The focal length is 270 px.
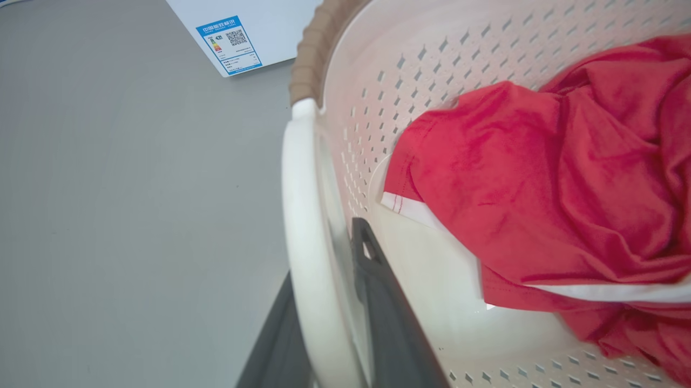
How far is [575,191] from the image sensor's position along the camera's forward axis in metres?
0.186

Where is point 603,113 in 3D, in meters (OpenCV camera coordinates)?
(0.183, -0.051, 0.177)

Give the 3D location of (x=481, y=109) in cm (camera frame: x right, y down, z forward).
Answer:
(10.7, -6.0, 20.2)

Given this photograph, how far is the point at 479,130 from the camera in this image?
211 millimetres

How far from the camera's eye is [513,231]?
7.57 inches

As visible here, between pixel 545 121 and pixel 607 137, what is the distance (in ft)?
0.131

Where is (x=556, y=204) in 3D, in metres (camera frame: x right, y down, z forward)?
(0.164, 0.015, 0.197)

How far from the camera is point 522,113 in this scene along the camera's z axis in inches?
7.99

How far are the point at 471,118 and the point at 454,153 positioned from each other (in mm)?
30

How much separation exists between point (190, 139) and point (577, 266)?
35.5 cm

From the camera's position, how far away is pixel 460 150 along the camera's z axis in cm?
21.1

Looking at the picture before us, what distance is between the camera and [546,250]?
0.185 m

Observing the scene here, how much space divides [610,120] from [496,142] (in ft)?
0.240

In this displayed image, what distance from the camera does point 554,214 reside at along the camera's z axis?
19.6 cm

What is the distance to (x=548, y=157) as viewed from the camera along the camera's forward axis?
0.203 meters

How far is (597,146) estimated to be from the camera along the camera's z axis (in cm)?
18.0

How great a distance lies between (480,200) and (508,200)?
0.080 feet
